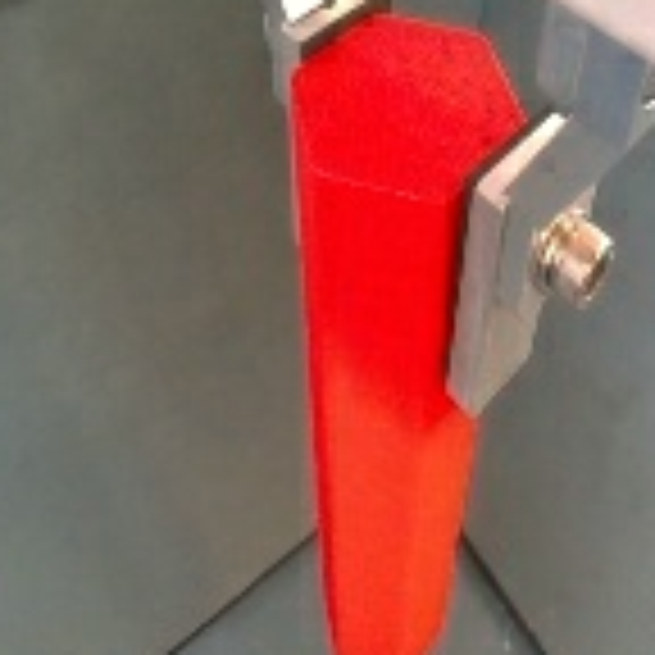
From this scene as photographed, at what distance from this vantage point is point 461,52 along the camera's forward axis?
0.151 m

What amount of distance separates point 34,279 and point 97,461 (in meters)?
0.061

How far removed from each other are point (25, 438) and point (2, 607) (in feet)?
0.171

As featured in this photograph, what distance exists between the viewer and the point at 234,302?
32.9 cm

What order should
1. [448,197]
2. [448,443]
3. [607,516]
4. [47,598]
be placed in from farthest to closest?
[607,516] > [47,598] > [448,443] > [448,197]

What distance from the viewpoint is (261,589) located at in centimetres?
34.5

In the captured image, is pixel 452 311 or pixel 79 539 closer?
pixel 452 311

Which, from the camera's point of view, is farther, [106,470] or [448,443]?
[106,470]

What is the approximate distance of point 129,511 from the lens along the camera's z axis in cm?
30.8

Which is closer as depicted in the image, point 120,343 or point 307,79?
point 307,79

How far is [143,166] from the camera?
12.16 inches

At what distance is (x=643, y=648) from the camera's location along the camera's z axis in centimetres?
30.2

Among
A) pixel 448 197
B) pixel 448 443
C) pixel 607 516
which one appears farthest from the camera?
pixel 607 516

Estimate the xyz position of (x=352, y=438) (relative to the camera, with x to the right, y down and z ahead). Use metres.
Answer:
(0.006, 0.020, 0.168)

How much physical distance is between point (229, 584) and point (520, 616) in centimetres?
14.4

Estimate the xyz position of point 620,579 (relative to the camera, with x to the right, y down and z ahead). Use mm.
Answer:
(134, 86, 311)

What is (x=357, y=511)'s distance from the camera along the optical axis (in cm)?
18.2

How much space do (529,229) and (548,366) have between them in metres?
0.241

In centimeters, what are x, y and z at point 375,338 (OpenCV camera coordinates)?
(1.0, 0.2, 14.9)

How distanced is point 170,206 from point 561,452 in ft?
0.651

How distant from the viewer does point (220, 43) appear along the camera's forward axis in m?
0.324

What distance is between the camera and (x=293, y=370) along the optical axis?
34.4 cm

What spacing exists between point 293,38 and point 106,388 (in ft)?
0.621
